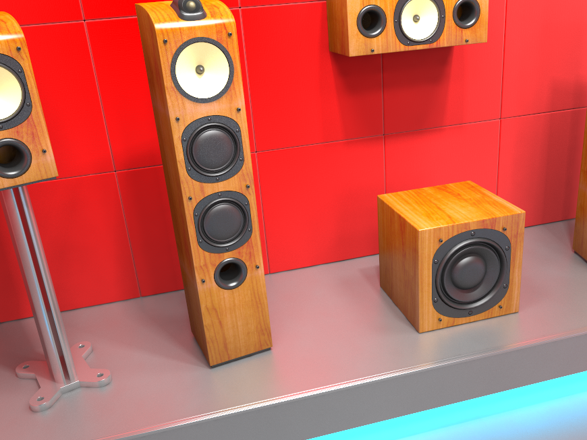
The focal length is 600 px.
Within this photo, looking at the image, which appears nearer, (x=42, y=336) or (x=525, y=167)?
(x=42, y=336)

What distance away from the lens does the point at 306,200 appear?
2314 millimetres

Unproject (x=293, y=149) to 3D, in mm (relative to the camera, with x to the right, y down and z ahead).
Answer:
(2, -261, 2235)

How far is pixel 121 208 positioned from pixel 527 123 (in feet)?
5.36

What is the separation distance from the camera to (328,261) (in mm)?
2428

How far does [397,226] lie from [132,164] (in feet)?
3.09

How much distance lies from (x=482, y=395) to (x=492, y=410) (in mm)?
127

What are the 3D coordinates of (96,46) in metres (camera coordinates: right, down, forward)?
(-0.63, -0.56, 1.96)

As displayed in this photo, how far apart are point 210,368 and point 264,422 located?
0.26 metres

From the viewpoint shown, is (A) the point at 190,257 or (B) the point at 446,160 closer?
(A) the point at 190,257

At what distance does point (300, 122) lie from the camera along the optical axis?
7.23ft

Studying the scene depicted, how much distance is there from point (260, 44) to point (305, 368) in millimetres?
1102

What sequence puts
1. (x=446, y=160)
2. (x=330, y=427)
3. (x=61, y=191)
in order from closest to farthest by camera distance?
1. (x=330, y=427)
2. (x=61, y=191)
3. (x=446, y=160)

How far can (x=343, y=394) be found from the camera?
1681 millimetres

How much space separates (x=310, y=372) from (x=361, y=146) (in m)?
0.93

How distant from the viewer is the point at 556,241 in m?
2.44

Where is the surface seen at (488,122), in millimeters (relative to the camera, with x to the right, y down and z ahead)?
(784, -390, 2383)

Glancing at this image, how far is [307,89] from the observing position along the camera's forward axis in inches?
85.4

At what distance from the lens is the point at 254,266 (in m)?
1.76

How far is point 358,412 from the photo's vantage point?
5.63 feet

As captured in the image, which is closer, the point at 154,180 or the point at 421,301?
the point at 421,301

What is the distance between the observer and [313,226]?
2.36 metres

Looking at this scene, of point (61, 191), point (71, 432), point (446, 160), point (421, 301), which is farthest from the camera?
point (446, 160)
